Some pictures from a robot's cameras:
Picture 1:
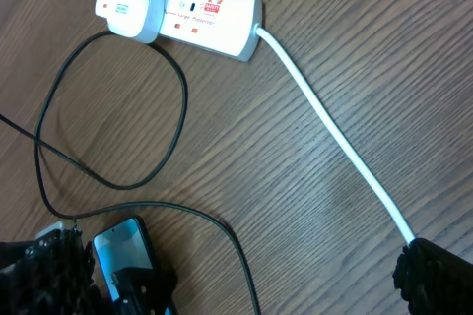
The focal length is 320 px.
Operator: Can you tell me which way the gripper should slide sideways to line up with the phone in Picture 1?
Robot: left
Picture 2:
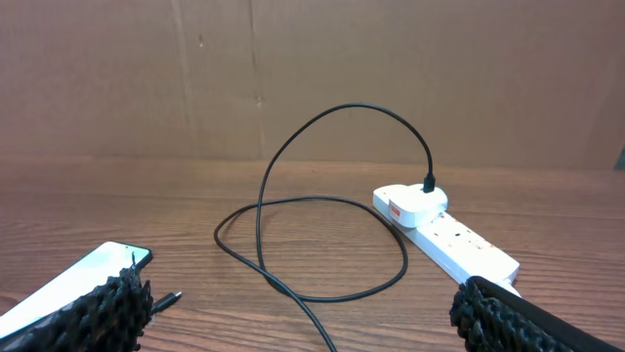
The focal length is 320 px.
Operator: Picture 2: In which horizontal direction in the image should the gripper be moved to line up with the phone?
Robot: left
